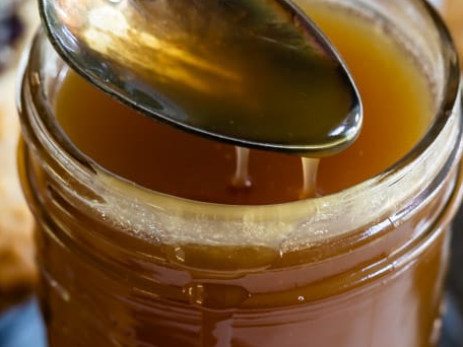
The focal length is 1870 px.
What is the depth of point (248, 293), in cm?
28.6
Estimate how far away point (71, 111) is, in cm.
31.1
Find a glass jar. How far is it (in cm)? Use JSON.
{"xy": [249, 338], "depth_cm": 29.2}
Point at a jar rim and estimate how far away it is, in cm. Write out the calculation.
Location: (298, 206)
Endpoints: (45, 145), (459, 63)
Size in the image = √((459 − 45)² + (145 − 63)²) = 422 px
Physical size ≈ 6.6 cm
Depth = focal length × physical size / size in the image = 1870 × 6.6 / 422 = 29.2 cm
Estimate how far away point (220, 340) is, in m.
0.293
